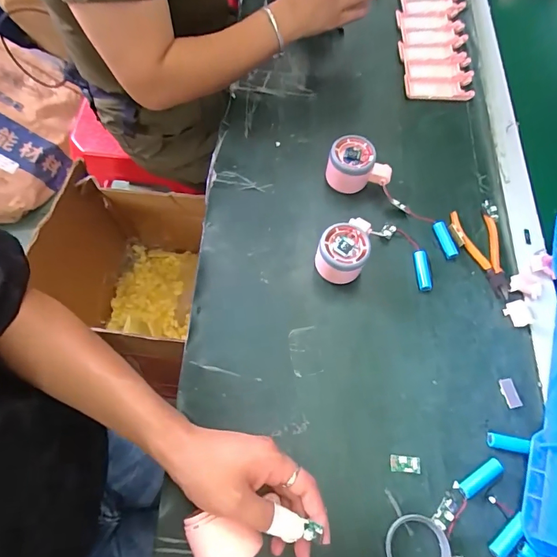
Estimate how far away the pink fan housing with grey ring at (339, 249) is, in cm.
48.0
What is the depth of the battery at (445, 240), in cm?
50.7
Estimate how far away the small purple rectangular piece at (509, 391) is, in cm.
44.3
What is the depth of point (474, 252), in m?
0.502
